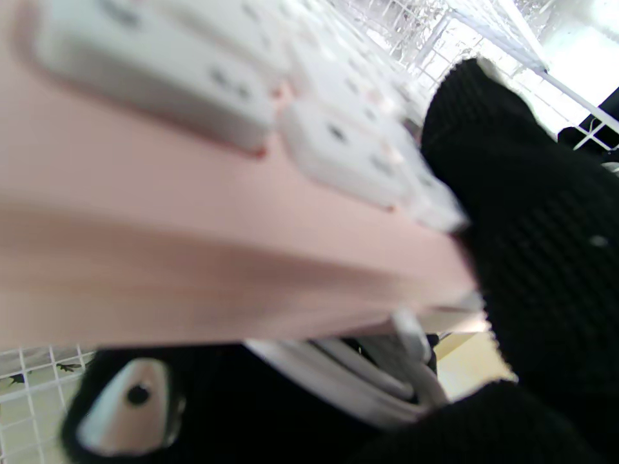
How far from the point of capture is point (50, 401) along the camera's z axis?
1.013ft

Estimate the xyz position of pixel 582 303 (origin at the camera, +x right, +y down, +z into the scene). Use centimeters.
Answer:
(4.2, 1.1, 5.2)

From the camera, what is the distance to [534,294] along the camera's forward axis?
0.057 meters

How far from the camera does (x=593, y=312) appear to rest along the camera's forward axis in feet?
0.168

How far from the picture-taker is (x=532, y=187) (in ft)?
0.206

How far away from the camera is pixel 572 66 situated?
1.354 ft

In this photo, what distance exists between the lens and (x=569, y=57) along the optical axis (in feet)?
1.268

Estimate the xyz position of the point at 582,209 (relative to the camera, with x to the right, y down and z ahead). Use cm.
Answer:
(4.6, -0.4, 5.7)

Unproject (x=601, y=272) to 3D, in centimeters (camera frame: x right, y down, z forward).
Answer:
(4.5, 0.6, 5.2)

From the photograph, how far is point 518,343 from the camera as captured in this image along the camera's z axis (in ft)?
0.193

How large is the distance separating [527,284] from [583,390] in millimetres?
18

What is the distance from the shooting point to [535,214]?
0.060 meters

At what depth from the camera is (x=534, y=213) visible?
0.060 meters
